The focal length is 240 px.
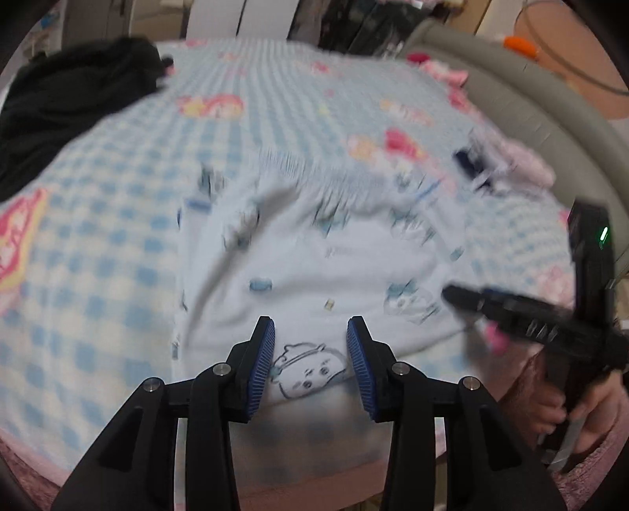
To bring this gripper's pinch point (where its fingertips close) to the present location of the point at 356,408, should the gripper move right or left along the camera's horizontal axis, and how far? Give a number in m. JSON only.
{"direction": "right", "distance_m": 0.028}

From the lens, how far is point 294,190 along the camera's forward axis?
0.168 m

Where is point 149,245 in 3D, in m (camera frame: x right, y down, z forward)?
(-0.105, -0.010, 0.136)

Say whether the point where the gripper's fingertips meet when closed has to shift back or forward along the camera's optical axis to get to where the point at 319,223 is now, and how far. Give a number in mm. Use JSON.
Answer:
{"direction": "forward", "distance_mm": 45}

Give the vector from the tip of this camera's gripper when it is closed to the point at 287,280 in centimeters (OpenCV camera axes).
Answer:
(-1.2, -2.3, 0.9)

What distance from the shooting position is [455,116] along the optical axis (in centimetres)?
53.2

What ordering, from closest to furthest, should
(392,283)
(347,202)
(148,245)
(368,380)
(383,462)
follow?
1. (368,380)
2. (383,462)
3. (148,245)
4. (392,283)
5. (347,202)

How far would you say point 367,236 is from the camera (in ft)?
0.616

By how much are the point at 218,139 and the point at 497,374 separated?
359 millimetres

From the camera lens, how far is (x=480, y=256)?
0.687 feet

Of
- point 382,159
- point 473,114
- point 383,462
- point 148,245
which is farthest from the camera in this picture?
point 473,114

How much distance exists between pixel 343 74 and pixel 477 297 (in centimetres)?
83.8

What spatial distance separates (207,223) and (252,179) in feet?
0.145

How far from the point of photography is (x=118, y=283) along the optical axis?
10.8cm

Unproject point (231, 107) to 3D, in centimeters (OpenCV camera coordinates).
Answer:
(-11.1, -22.1, 28.7)

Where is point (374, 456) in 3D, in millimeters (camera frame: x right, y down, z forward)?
(40, 118, 106)

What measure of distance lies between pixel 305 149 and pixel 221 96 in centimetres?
20.9

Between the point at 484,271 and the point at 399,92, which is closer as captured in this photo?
the point at 484,271

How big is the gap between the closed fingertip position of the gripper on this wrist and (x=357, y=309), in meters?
0.036

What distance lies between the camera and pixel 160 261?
131 mm

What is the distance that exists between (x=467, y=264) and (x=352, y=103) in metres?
0.439

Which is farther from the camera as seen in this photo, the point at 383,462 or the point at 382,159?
the point at 382,159

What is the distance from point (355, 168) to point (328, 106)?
200 mm

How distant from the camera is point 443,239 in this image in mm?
198

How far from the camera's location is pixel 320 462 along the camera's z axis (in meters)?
0.099

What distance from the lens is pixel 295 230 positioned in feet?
0.536
